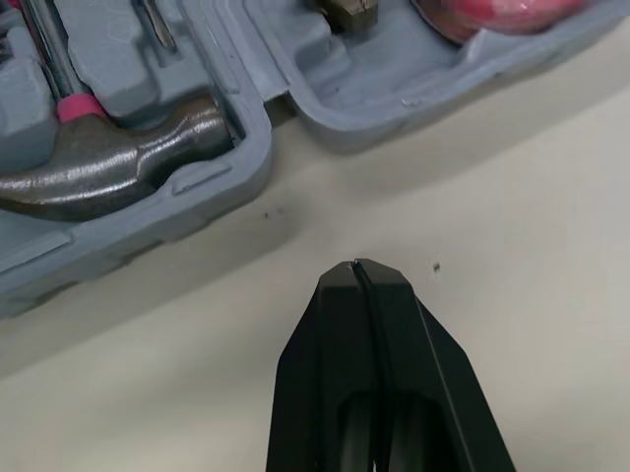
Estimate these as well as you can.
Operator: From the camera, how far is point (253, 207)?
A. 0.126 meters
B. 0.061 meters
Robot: A. 0.126 meters
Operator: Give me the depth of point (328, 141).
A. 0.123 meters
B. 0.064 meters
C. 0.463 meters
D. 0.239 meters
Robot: A. 0.123 meters
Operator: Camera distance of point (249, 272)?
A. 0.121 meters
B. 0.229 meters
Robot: A. 0.121 meters
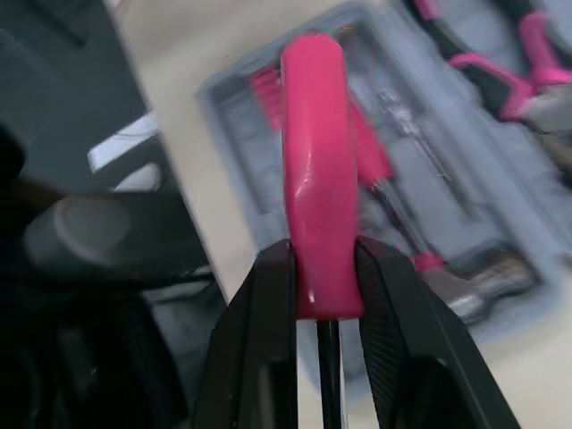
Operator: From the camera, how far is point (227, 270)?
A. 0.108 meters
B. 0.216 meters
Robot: B. 0.216 meters
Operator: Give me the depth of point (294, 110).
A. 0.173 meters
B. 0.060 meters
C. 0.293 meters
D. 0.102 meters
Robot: D. 0.102 meters
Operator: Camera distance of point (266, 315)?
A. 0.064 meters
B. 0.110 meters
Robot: A. 0.064 meters
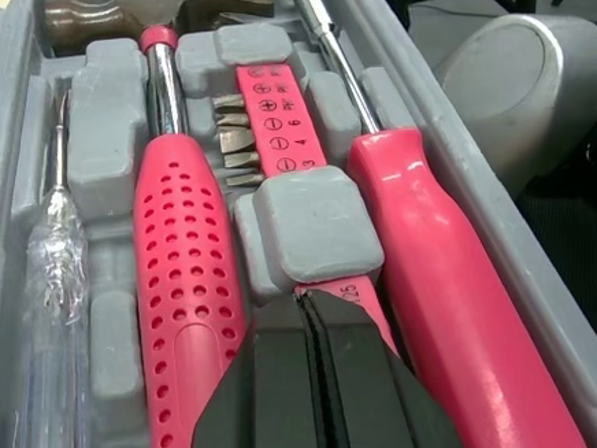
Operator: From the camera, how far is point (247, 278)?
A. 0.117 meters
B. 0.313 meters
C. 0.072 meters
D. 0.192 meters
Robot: A. 0.117 meters
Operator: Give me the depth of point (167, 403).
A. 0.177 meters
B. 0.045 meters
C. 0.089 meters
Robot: C. 0.089 meters
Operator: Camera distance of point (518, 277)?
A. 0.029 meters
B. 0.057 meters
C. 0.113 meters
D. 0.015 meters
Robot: C. 0.113 meters
